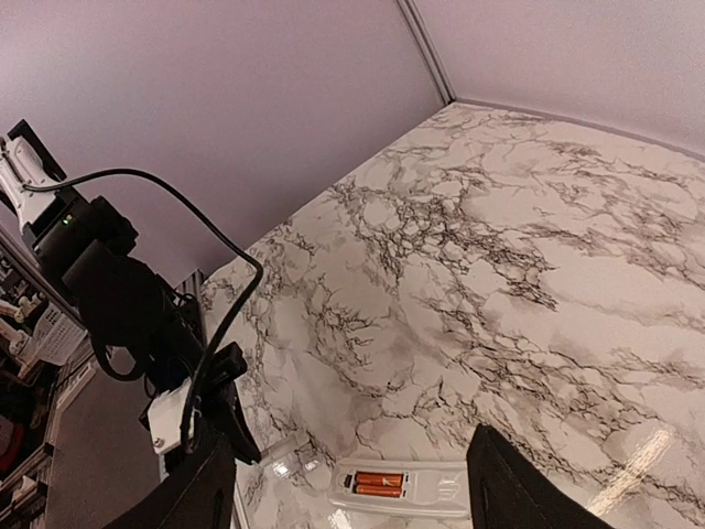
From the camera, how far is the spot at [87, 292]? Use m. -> 0.195 metres
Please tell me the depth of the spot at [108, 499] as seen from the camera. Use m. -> 0.426 metres
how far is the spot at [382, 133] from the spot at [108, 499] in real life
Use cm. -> 91.2 centimetres
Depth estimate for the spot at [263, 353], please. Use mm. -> 510 millimetres
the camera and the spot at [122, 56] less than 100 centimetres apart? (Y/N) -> Y
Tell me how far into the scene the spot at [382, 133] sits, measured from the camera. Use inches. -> 33.7 inches
